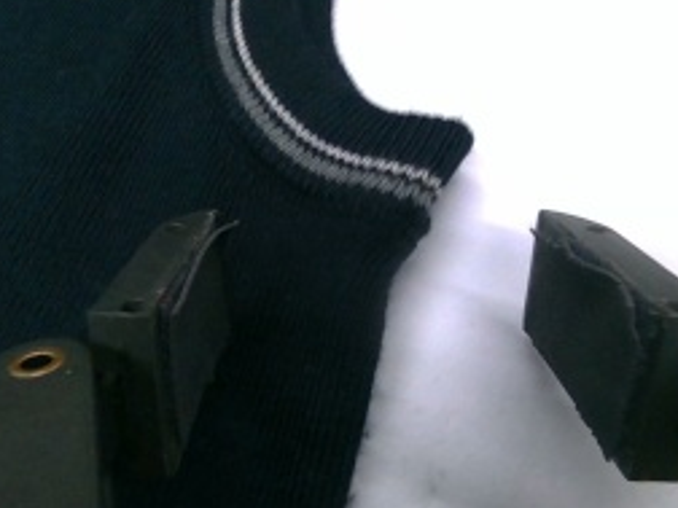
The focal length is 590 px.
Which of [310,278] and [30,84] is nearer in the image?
[310,278]

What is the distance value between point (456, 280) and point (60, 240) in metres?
0.073

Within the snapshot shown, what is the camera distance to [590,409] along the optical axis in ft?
0.276

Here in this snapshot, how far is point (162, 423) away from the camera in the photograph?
0.073 metres

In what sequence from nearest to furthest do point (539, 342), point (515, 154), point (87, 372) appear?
point (87, 372), point (539, 342), point (515, 154)

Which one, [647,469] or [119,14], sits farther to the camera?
[119,14]

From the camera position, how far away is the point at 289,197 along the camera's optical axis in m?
0.112

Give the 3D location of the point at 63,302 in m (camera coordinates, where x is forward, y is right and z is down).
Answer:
(0.102, -0.048, 0.008)

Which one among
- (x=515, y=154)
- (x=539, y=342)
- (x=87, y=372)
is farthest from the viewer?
(x=515, y=154)

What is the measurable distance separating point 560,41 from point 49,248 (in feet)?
0.423

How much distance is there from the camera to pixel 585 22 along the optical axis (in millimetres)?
151

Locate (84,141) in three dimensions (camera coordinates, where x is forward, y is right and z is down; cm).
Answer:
(12.2, -5.4, -2.4)

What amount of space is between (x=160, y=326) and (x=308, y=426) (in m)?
0.035

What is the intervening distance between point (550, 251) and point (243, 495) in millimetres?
61

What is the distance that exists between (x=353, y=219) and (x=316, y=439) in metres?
0.039

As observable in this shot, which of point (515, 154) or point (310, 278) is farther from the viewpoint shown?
point (515, 154)

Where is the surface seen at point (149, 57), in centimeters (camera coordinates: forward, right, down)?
(13.9, -4.6, -4.8)

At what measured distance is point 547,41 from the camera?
148 mm

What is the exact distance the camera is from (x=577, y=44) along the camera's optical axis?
14.7 cm

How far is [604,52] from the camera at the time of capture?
14.5 cm

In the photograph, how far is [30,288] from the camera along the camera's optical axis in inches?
4.03

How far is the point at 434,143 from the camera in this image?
0.358 feet

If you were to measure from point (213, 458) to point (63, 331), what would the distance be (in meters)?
0.034
